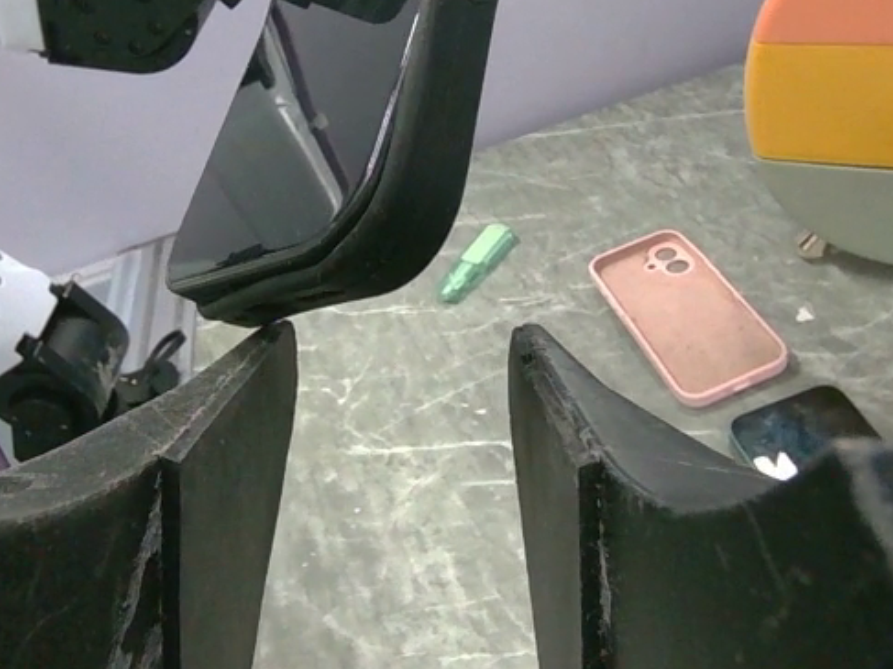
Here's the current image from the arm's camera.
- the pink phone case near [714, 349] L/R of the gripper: right
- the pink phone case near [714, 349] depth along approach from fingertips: 197 mm
